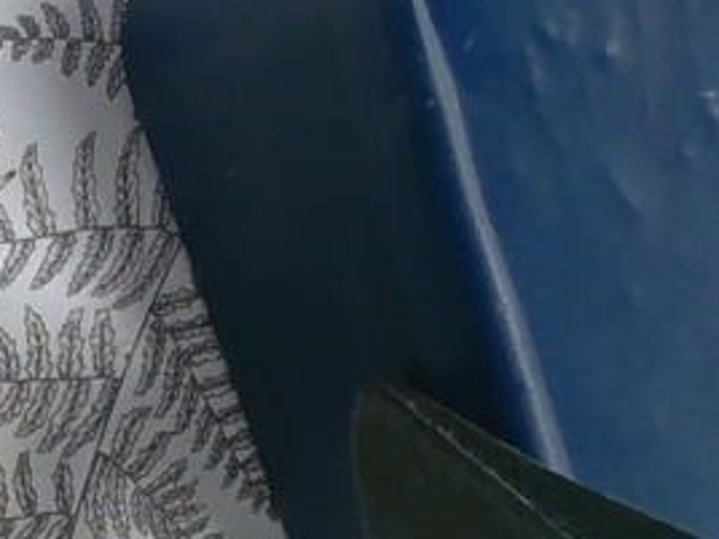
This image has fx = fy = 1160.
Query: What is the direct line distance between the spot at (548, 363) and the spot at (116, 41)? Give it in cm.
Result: Close to 8.1 centimetres.
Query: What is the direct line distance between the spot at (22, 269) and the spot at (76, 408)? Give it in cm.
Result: Close to 2.2 centimetres.
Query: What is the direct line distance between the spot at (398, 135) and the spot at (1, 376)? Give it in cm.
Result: Close to 6.8 centimetres.
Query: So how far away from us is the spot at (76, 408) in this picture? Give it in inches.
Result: The depth is 6.6 inches.
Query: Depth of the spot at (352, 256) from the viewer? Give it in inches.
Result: 5.8 inches from the camera.
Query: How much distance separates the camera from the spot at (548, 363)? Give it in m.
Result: Its depth is about 0.140 metres.
